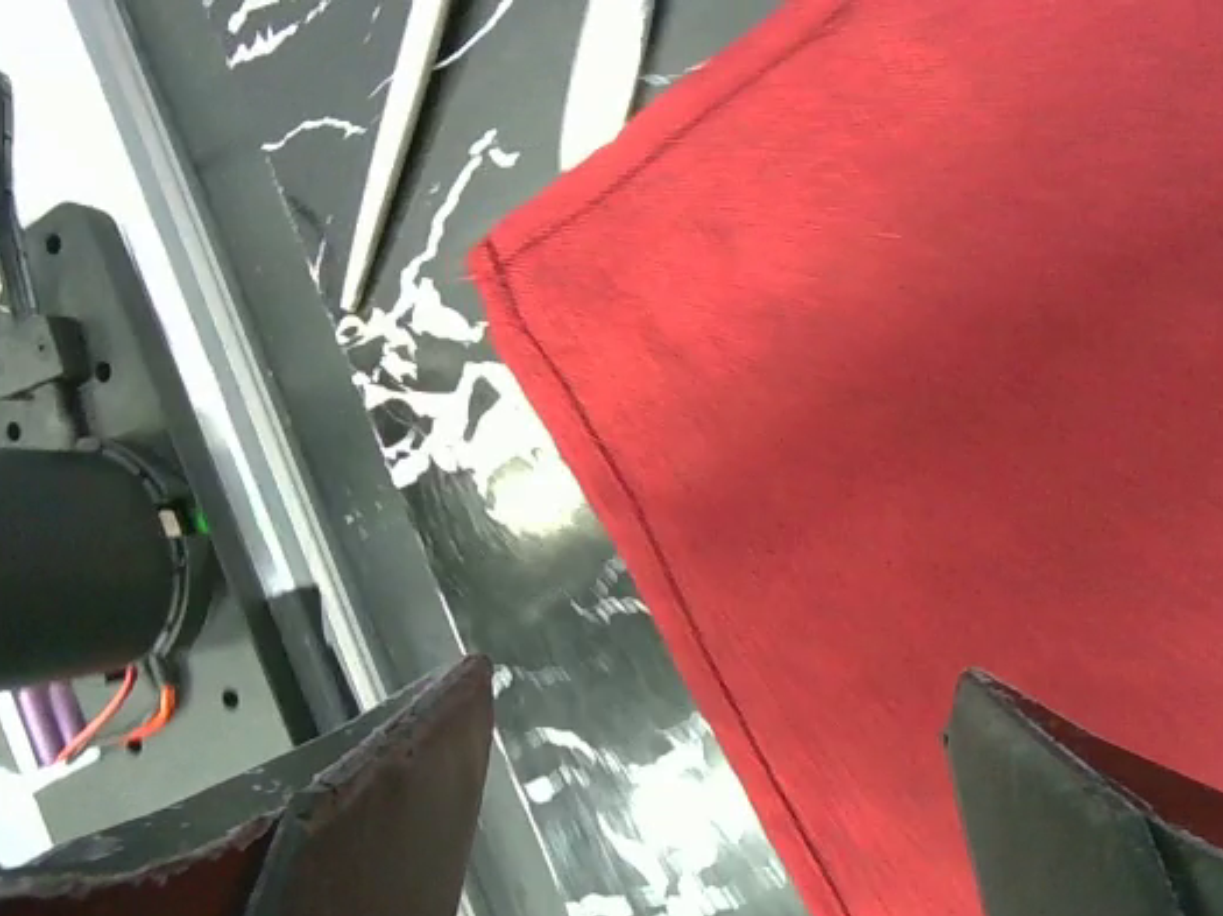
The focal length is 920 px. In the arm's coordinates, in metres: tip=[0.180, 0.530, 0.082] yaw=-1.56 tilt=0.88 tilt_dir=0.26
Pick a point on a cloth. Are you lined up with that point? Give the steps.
Cloth: pixel (1002, 336)
Going straight down, the gripper lands at: (797, 642)
Error right in the image ≈ 0.047 m
Error up in the image ≈ 0.067 m
Image right, in the arm's axes = (cos(yaw), sin(yaw)) = (cos(-1.56), sin(-1.56)) = (0.011, -1.000)
Image up, in the arm's axes = (-sin(yaw), cos(yaw)) = (1.000, 0.011)
Move = error right × image right + error up × image up = 0.047 × (0.011, -1.000) + 0.067 × (1.000, 0.011) = (0.068, -0.046) m
New position = tip + move = (0.180, 0.530) + (0.068, -0.046) = (0.248, 0.484) m
Length of the move = √(0.068² + (-0.046)²) = 0.082 m
Lined up (within 0.02 m)? 0.082 ≥ 0.02, so no
